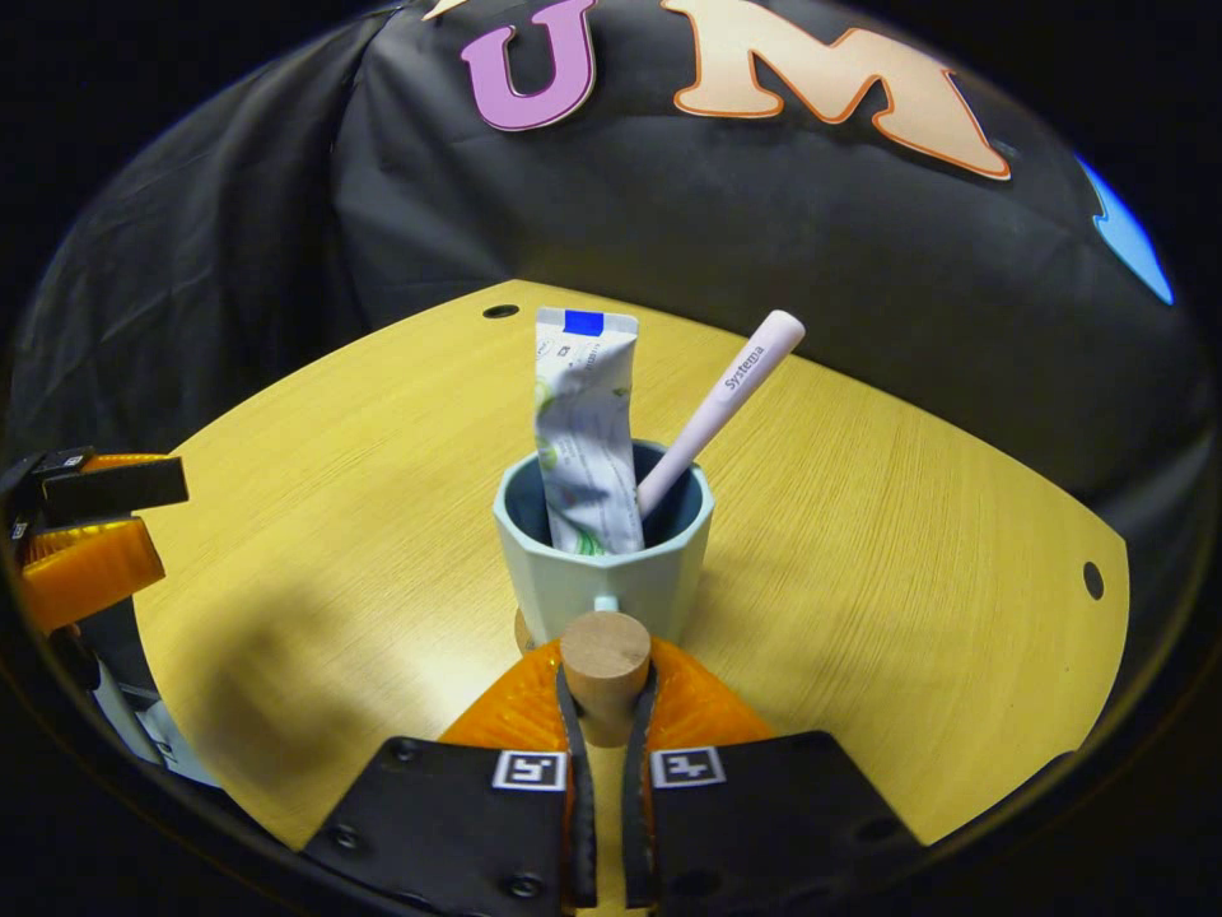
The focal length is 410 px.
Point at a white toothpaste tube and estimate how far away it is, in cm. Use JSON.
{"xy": [586, 339], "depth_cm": 11.1}
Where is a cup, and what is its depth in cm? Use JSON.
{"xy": [637, 583], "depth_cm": 10.5}
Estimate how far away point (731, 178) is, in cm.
34.6
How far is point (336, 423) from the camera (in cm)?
31.2
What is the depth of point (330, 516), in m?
0.23
